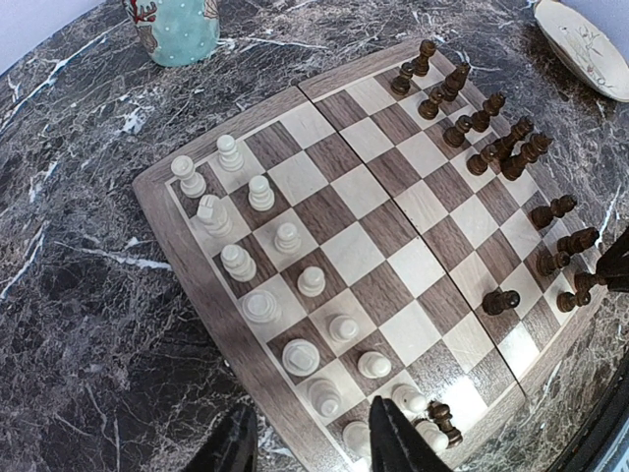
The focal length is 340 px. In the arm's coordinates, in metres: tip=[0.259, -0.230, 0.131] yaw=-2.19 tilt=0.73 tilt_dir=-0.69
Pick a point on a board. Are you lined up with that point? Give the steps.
Board: pixel (411, 236)
Where the gripper would land if lowered vertically: (302, 382)
Gap right in the picture: about 0.071 m
Gap up in the picture: about 0.087 m
Picture right, in the arm's axes = (cos(yaw), sin(yaw)) = (cos(-2.19), sin(-2.19)) = (-0.580, -0.814)
Picture up, in the arm's axes = (-sin(yaw), cos(yaw)) = (0.814, -0.580)
Move = gap right * picture right + gap up * picture up = 0.071 * (-0.580, -0.814) + 0.087 * (0.814, -0.580) = (0.030, -0.108) m
Goal = tip + move = (0.259, -0.230) + (0.030, -0.108) = (0.289, -0.338) m
Length of the move = sqrt(0.030^2 + (-0.108)^2) = 0.112 m
Lined up (within 0.02 m)? 0.112 >= 0.02, so no
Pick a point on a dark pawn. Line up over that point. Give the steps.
Dark pawn: pixel (496, 302)
Where the gripper would land if lowered vertically: (302, 382)
Gap right in the picture: about 0.121 m
Gap up in the picture: about 0.039 m
Picture right, in the arm's axes = (cos(yaw), sin(yaw)) = (cos(-2.19), sin(-2.19)) = (-0.580, -0.814)
Picture up, in the arm's axes = (-sin(yaw), cos(yaw)) = (0.814, -0.580)
Move = gap right * picture right + gap up * picture up = 0.121 * (-0.580, -0.814) + 0.039 * (0.814, -0.580) = (-0.038, -0.121) m
Goal = tip + move = (0.259, -0.230) + (-0.038, -0.121) = (0.221, -0.351) m
Length of the move = sqrt((-0.038)^2 + (-0.121)^2) = 0.127 m
Lined up to begin with (within 0.02 m)? 0.127 >= 0.02, so no
